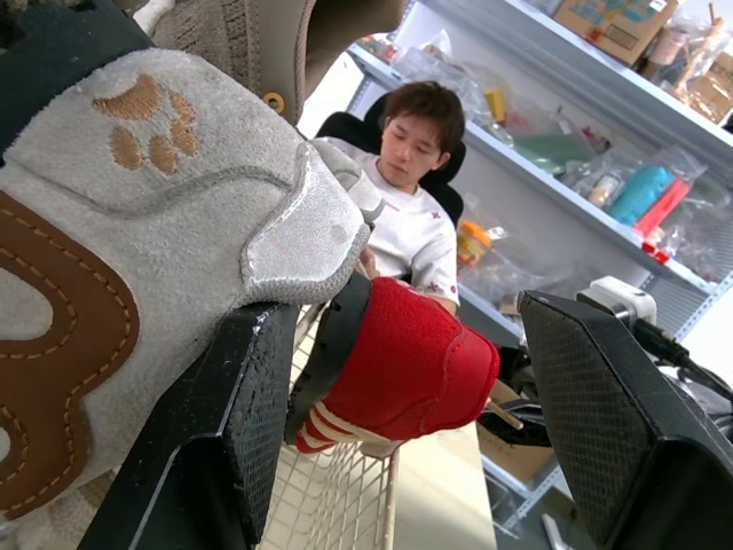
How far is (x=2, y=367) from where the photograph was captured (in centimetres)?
7.2

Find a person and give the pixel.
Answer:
[411,219]

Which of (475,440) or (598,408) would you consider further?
(475,440)

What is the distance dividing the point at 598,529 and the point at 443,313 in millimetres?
129

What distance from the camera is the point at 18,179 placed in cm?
7.0

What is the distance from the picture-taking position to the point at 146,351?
7.6 cm

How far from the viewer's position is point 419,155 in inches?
45.78

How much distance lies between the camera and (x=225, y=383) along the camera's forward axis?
69 mm

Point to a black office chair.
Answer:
(344,126)

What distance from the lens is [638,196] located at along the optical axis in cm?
140.5

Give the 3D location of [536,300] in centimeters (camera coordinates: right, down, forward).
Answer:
(3.7, 0.6, 9.9)

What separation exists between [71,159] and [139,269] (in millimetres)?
21

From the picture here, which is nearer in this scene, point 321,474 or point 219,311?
point 219,311

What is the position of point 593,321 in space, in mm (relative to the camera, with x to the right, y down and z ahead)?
(40, 8, 79)

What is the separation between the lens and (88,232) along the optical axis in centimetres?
7.2

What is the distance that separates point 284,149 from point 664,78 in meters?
1.684

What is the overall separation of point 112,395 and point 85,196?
3.4 cm

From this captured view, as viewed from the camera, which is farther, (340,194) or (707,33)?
(707,33)

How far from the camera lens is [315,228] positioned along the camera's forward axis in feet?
0.314
